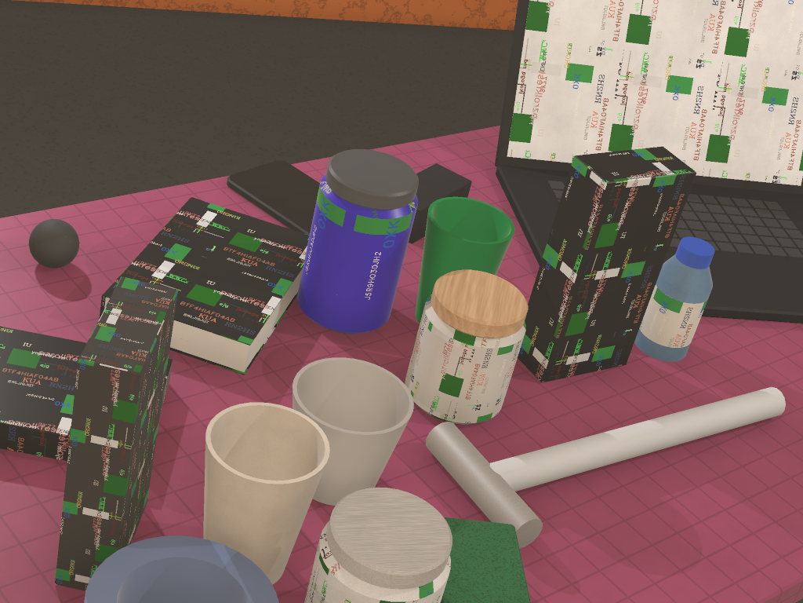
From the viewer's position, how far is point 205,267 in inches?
44.68

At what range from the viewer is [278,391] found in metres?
1.068

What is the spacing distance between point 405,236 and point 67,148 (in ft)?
6.375

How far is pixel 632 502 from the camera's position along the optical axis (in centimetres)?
104.6

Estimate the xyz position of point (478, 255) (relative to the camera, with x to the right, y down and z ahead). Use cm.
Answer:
(6.2, -3.7, 112.3)

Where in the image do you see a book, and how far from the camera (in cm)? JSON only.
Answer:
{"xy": [222, 280], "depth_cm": 112.4}

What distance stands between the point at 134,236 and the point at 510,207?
1.274ft

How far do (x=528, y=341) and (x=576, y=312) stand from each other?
56 mm

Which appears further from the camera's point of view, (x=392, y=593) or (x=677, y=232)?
(x=677, y=232)

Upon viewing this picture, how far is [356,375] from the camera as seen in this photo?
0.995 m

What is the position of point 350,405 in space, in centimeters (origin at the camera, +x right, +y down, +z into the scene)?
(-3.6, 7.4, 100.5)

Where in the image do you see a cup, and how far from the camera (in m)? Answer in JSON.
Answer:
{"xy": [352, 408], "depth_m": 1.005}

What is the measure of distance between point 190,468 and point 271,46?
268.7cm

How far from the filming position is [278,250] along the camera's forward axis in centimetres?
117.9

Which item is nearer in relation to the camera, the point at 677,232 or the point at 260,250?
the point at 260,250

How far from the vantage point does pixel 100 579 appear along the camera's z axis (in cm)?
80.8

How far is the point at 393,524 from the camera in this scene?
2.720ft

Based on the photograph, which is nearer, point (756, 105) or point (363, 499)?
point (363, 499)

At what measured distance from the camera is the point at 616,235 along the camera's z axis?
1.089 metres
